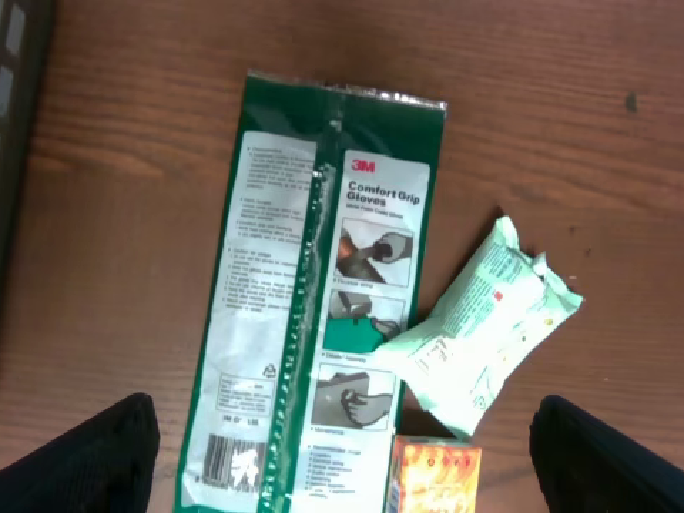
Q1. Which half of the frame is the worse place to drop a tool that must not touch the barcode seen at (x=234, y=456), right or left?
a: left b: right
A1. a

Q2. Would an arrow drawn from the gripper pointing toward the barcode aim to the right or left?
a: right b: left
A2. b

